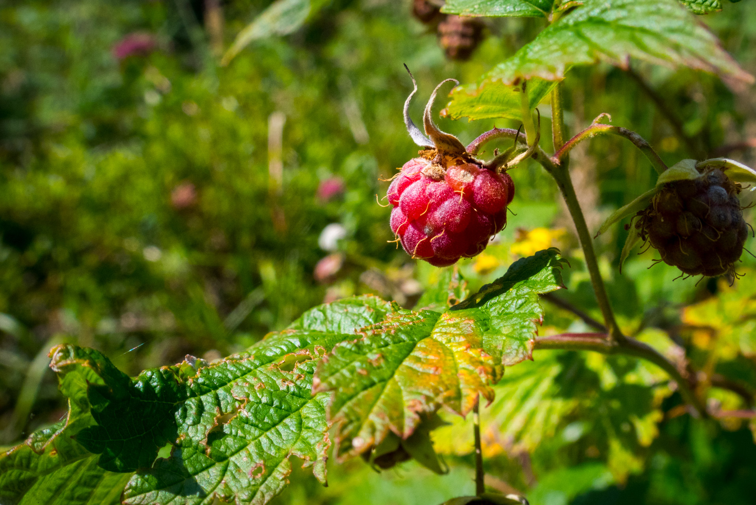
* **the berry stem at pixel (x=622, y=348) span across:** 0.1 inches.
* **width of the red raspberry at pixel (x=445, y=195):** 0.6 inches.
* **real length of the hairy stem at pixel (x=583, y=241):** 1.1 inches.
